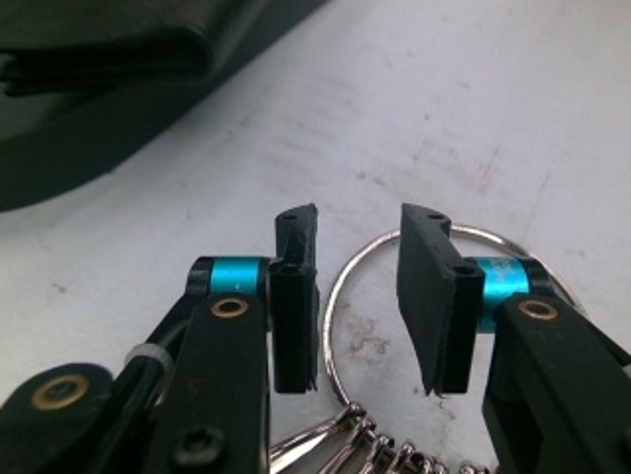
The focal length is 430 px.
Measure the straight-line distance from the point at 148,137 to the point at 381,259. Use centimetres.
10.2 centimetres
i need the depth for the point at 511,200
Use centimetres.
16.8 centimetres
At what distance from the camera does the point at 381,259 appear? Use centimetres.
15.0 centimetres
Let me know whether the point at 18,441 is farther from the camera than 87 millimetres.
no
